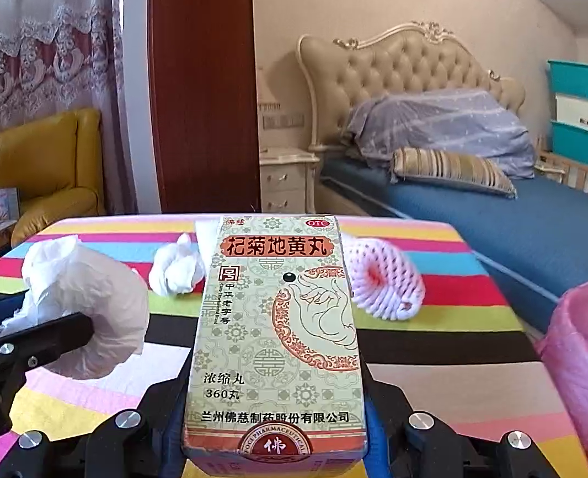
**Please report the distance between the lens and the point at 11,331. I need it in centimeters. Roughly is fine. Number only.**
12

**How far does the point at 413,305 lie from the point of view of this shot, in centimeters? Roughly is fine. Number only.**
29

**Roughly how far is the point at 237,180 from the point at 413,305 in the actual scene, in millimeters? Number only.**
695

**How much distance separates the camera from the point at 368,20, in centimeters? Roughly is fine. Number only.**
196

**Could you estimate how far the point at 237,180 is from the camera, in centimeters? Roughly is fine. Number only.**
90

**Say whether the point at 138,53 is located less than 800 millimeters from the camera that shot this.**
no

